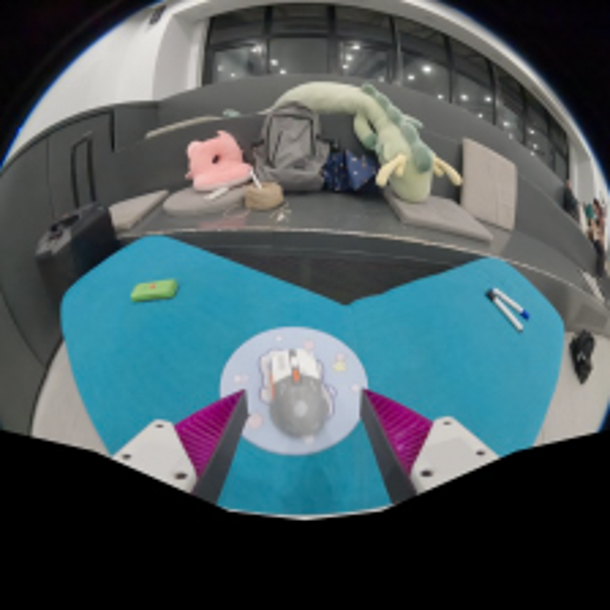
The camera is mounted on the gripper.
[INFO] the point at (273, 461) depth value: 0.228 m
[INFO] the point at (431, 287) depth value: 0.497 m
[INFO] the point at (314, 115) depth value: 0.807 m
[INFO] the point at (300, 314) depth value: 0.415 m
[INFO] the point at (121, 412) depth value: 0.241 m
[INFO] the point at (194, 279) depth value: 0.488 m
